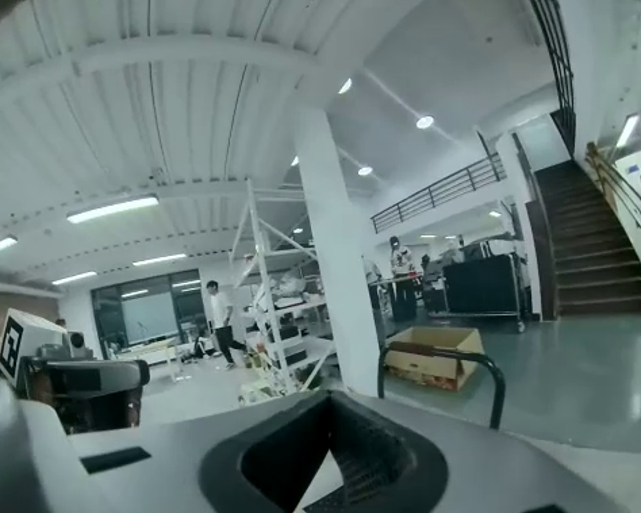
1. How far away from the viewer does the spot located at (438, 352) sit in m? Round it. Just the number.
0.6
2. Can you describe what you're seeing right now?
I see a large, bright indoor workspace with a white pillar, a white ladder-like platform, an open box on the floor, a few people in the background and a dark staircase on the right.
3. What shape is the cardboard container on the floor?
It is a rectangular box with an open top.
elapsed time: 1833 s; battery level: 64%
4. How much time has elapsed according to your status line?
1833 s
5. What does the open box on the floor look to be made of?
It looks like it is made of cardboard.
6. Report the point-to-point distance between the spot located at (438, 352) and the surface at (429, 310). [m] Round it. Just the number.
2.9
